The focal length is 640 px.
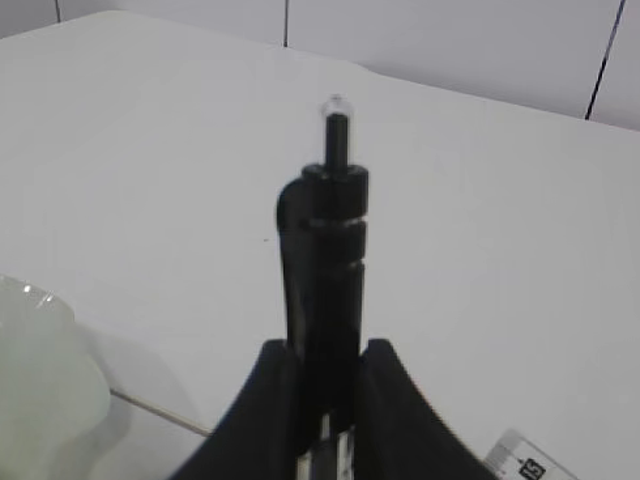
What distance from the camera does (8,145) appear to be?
1.904ft

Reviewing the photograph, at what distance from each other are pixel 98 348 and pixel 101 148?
0.27 meters

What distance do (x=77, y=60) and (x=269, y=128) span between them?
292 mm

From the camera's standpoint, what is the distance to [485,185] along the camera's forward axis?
1.882ft

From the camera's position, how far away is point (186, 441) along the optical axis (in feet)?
1.07

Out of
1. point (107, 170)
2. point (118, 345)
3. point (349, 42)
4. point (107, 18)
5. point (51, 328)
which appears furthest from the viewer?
point (107, 18)

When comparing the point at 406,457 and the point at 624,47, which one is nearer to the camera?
the point at 406,457

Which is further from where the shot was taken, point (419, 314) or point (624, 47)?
point (624, 47)

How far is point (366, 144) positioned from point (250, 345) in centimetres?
30.4

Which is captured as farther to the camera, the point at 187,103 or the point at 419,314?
the point at 187,103

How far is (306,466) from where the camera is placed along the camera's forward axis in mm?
118

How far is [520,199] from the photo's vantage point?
0.56 m

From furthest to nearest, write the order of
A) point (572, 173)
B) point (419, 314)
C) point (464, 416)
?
point (572, 173) → point (419, 314) → point (464, 416)

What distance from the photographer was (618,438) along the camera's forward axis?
13.52 inches

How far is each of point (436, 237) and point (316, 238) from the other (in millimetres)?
402

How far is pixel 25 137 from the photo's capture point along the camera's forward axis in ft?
1.95

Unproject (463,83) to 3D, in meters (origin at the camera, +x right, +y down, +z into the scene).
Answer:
(0.176, -0.193, 0.784)

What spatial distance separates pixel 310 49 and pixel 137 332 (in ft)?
1.88

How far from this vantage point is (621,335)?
41.4 cm

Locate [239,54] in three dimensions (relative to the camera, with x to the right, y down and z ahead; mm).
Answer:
(-105, -243, 838)

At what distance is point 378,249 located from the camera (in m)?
0.48

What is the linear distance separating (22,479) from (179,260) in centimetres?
19.1

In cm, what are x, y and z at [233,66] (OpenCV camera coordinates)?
(-10.8, -21.7, 79.7)
